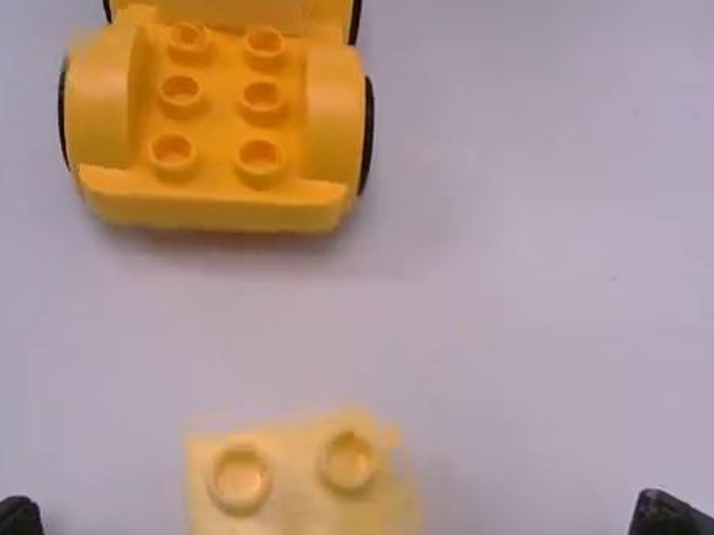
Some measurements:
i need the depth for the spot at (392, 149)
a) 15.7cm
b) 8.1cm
a
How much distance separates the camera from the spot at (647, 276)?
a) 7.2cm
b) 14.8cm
b
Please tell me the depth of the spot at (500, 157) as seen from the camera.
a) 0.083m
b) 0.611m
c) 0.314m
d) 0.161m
d
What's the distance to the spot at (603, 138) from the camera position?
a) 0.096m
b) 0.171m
b
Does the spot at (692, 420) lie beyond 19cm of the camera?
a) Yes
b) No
b
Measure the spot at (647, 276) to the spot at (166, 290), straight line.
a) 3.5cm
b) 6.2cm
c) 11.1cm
c
